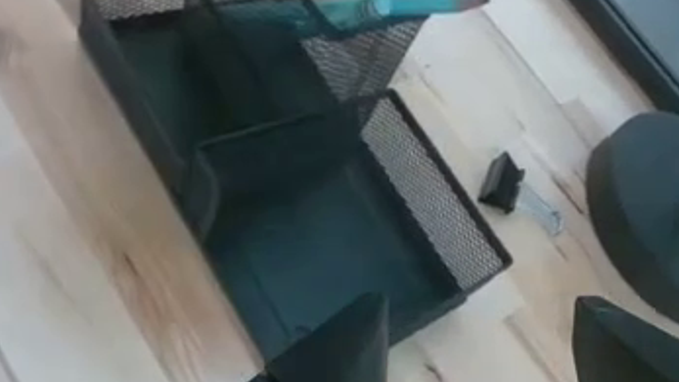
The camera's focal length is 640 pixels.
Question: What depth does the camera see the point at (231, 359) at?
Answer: 27.0 centimeters.

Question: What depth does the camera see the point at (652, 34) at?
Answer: 219.5 centimeters.

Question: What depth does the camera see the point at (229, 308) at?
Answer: 28.1 centimeters.

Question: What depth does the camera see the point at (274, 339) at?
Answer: 27.9 centimeters.

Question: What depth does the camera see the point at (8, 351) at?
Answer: 24.7 centimeters.

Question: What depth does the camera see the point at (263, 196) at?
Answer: 31.3 centimeters.

